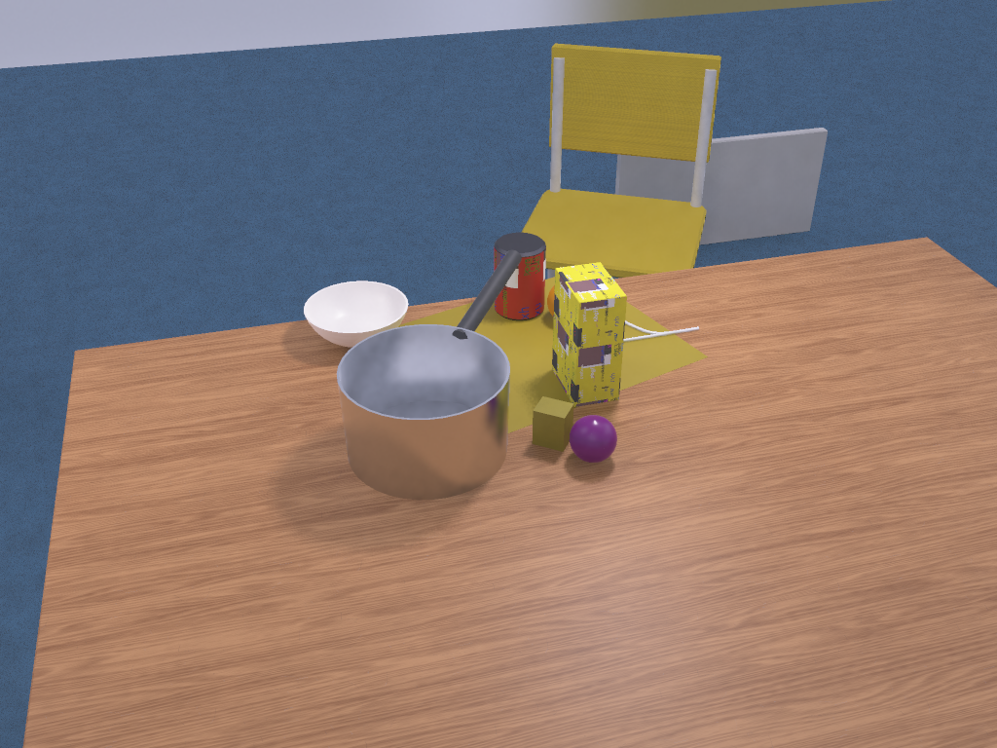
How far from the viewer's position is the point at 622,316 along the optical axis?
1276 mm

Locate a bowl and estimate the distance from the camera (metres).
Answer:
(354, 311), 1.515 metres

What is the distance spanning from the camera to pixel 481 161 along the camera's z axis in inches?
165.01

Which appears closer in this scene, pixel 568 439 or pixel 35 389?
pixel 568 439

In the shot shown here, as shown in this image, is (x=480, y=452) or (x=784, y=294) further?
(x=784, y=294)

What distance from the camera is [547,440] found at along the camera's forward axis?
1.258 metres

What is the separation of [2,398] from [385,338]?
76.86 inches

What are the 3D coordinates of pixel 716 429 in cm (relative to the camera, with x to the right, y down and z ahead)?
(27.1, 6.9, 129.6)

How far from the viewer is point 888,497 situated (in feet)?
3.895

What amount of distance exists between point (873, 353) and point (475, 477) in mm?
619

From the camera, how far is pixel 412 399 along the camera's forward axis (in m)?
1.335

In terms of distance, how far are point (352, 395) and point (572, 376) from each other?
278 mm

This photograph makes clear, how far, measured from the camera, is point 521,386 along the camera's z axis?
1374 millimetres

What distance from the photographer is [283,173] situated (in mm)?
4086

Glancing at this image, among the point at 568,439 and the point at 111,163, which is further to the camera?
the point at 111,163

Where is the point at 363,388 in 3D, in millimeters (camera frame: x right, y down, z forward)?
(-166, 17, 1278)

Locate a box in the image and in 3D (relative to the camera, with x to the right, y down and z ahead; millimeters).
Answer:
(588,333), at (111, -50, 1276)

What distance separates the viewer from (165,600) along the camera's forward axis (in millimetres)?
1055

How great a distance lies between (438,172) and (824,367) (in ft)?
9.431
